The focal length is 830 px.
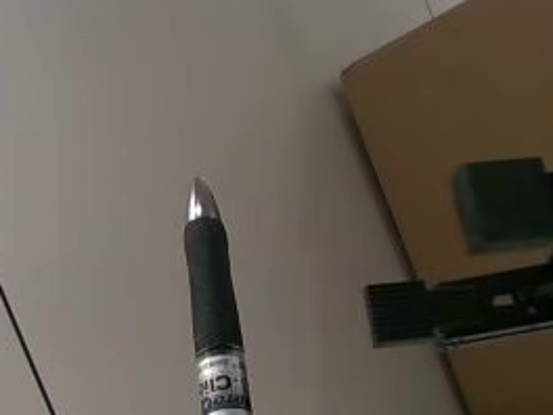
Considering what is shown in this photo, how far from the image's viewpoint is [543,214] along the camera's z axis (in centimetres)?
18.0

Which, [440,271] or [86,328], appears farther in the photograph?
[440,271]

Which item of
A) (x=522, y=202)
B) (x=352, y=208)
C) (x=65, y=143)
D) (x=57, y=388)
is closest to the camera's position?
(x=522, y=202)

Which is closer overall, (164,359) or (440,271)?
(164,359)

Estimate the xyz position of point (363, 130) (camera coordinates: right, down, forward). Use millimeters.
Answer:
(104, -91, 1031)

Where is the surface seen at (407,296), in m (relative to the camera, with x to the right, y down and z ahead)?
(0.039, 0.027, 0.253)

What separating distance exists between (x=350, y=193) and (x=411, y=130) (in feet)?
0.332

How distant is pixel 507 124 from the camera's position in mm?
935

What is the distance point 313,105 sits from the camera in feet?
3.238

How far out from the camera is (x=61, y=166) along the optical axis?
654mm

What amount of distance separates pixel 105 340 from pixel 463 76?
0.529 meters

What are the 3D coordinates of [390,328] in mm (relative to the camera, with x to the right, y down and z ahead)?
(34, 37, 251)

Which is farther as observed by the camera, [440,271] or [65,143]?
[440,271]

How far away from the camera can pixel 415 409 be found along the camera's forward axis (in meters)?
0.953

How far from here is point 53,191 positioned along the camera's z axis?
64.0cm

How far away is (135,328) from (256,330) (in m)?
0.152

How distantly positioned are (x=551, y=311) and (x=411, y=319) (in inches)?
1.57

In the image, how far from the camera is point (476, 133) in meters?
0.955

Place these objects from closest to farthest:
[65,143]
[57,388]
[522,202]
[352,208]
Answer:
[522,202]
[57,388]
[65,143]
[352,208]

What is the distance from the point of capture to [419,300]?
9.92 inches

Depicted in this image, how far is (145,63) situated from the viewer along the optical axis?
77.4 centimetres

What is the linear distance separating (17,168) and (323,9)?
0.577 m

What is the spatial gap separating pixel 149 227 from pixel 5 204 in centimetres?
14.4
